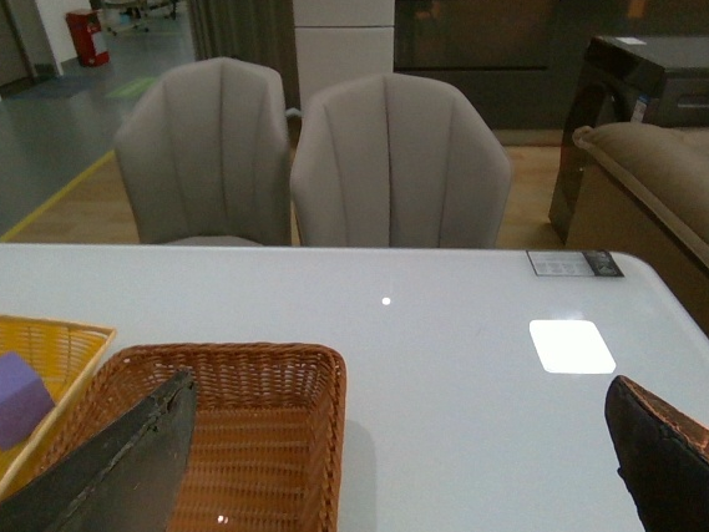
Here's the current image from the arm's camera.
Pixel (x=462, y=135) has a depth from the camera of 97.9 cm.
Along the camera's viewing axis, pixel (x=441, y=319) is 69.4 cm out.
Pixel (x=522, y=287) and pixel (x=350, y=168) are 42.8 cm apart.
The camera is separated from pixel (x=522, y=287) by 76.4 cm.
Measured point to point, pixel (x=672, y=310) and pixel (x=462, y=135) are 48.8 cm apart.
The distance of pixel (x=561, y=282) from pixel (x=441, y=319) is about 22.4 cm.
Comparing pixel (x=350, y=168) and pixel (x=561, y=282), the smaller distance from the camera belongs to pixel (x=561, y=282).
